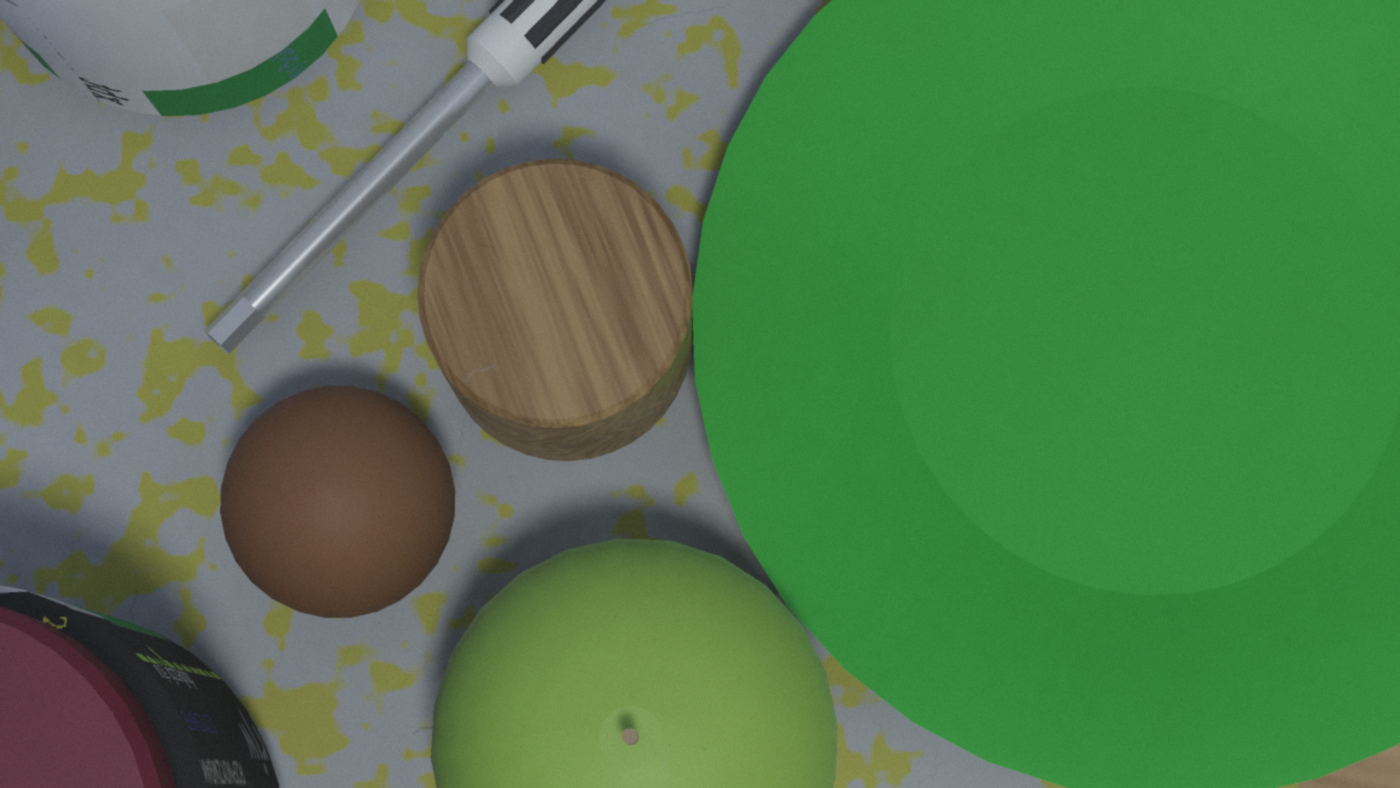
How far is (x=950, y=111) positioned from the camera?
0.476 metres

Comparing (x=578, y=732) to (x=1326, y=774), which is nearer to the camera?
(x=578, y=732)

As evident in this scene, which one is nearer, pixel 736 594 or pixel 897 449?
pixel 736 594

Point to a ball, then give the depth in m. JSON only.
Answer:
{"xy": [337, 501], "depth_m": 0.429}

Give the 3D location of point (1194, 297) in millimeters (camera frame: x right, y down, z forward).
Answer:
(96, -19, 475)

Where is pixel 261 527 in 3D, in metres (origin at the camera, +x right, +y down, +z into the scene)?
(-0.077, 0.024, 0.432)

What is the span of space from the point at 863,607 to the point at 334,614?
0.319ft

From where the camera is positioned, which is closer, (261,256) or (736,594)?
(736,594)

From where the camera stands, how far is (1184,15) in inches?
18.80

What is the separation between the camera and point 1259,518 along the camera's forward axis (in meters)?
0.468

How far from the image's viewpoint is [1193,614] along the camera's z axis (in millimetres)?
463

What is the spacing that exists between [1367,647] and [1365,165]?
0.310 feet

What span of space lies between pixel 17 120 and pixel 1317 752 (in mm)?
278

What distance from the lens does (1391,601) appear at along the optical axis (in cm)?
45.8

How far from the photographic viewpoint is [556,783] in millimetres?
400

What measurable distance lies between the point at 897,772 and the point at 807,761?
56 millimetres

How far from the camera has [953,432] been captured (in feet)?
1.542

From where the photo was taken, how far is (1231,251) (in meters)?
0.476
